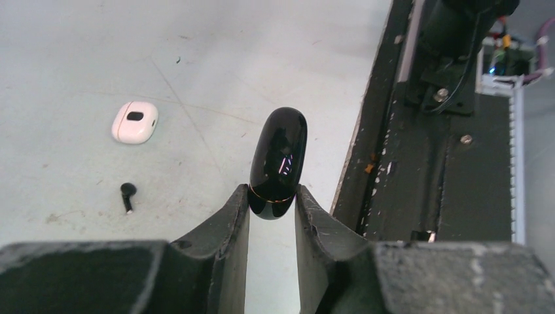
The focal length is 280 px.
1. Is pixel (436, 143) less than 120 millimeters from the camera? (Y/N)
N
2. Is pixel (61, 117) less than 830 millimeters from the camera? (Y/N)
Y
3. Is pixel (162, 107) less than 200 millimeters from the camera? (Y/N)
N
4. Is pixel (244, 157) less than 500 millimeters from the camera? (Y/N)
Y
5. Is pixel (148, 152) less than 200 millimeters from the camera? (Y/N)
N
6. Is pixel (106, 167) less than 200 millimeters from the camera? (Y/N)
N
